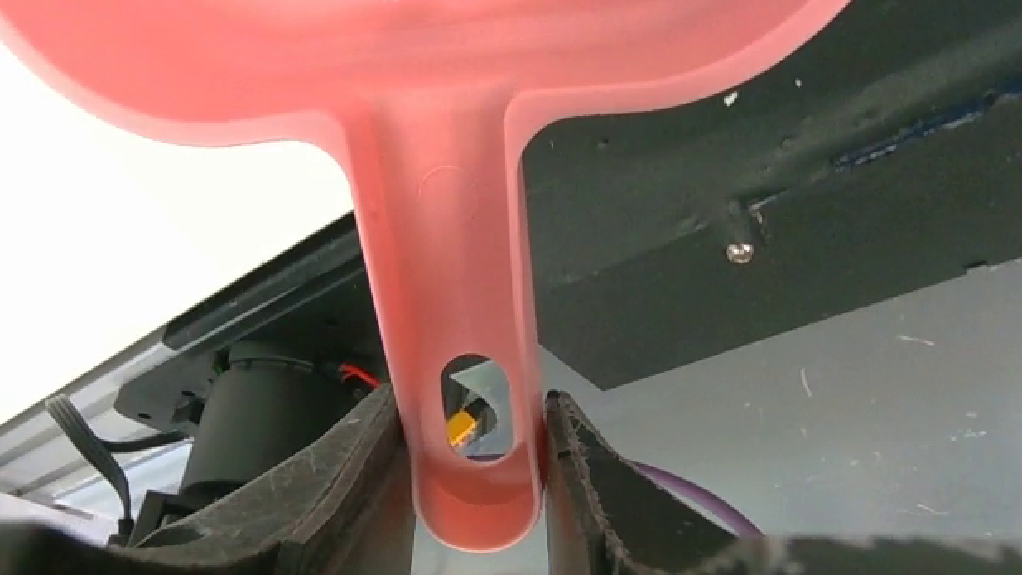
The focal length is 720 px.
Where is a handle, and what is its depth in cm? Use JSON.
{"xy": [431, 154], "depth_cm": 10.7}
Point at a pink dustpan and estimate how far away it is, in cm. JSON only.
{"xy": [650, 0], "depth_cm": 11.3}
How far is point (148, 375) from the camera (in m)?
0.322
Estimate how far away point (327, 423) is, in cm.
27.7
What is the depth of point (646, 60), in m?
0.105
